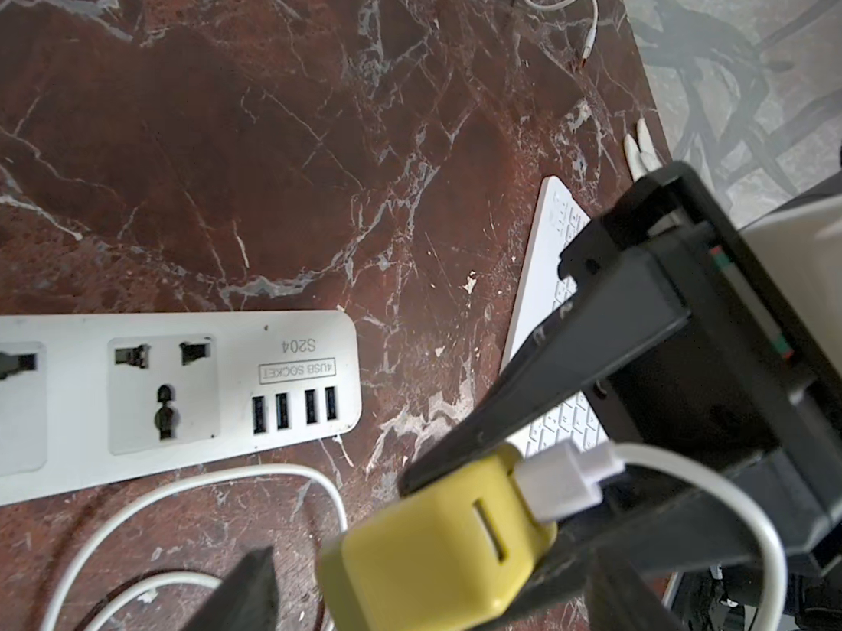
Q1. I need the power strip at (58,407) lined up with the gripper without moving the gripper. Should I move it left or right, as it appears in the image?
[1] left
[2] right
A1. [2] right

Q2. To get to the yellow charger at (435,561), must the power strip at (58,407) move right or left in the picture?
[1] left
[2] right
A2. [2] right

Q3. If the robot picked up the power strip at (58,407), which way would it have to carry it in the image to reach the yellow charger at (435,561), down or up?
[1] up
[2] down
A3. [2] down

